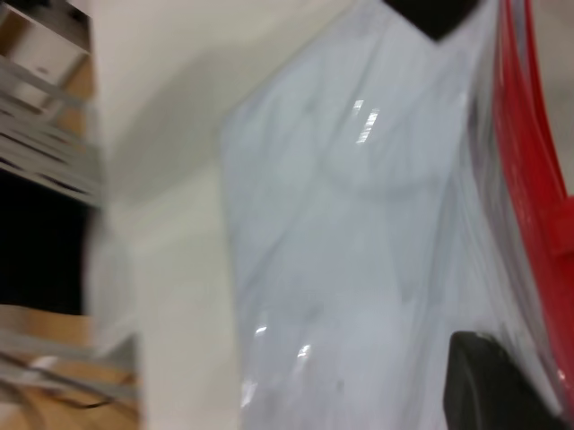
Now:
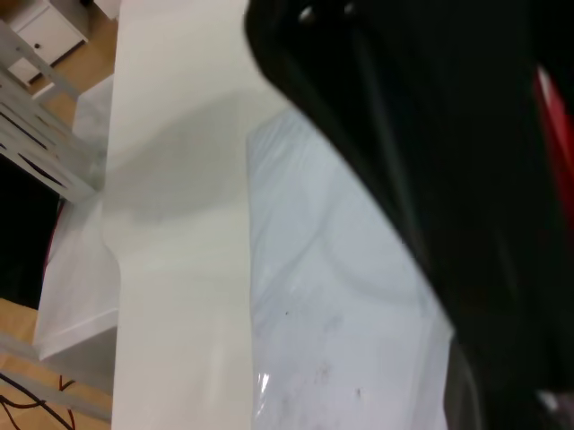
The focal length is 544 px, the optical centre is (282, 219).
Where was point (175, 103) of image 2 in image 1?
[155, 81]
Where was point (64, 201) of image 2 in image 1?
[87, 207]
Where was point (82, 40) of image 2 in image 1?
[84, 54]
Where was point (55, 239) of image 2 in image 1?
[90, 246]
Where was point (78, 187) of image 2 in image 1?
[100, 192]
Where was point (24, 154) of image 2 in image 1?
[43, 172]
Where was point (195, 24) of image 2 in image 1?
[160, 0]
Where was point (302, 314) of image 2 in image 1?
[300, 249]
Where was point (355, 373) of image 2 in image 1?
[355, 290]
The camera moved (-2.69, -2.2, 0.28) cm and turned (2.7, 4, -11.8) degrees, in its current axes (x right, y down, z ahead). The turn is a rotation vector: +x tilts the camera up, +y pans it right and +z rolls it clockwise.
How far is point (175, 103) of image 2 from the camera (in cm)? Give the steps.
Same point in image 1: (155, 81)
Lens distortion: small
Corrected for the turn = (155, 81) rotated by (-2.7, -4, 11.8) degrees = (145, 79)
Disparity in x = 145 − 175 = -30 px
Pixels from centre = 145 − 282 = -137 px
Depth = (focal length × move right − pixels from centre × move ahead) ÷ disparity = (544 × (-2.69) − (-137) × 0.28) ÷ (-30) = (-1463.36 − (-38.36)) ÷ (-30) = -1425 ÷ (-30) = 47.5 cm
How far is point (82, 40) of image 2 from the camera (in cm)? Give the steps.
Same point in image 1: (84, 54)
Lens distortion: small
Corrected for the turn = (84, 54) rotated by (-2.7, -4, 11.8) degrees = (80, 36)
Disparity in y = 36 − 40 = -4 px, too small to triangulate
Depth ≈ 253.7 cm
